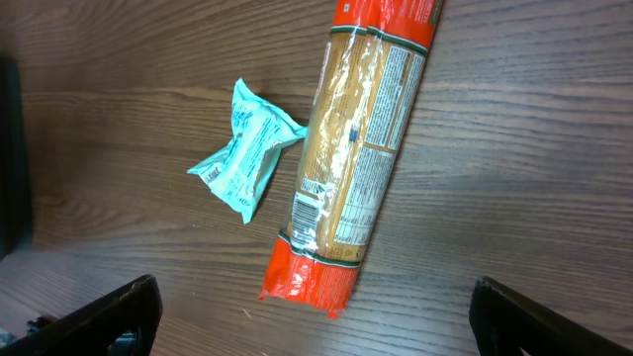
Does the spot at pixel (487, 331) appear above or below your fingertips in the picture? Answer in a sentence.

The spot at pixel (487, 331) appears below the fingertips in the picture.

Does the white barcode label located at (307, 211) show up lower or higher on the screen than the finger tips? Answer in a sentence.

The white barcode label located at (307, 211) is higher in the image.

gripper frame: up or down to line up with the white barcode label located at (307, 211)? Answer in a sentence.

For pointing at the white barcode label located at (307, 211), the required vertical shift in gripper coordinates is down.

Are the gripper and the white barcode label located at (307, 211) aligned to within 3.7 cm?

Nope

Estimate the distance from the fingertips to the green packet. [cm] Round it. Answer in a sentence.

Distance from the claw tips to the green packet is estimated at 23 cm.

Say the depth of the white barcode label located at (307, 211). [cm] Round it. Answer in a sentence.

The white barcode label located at (307, 211) has a depth from the camera of 26 cm.

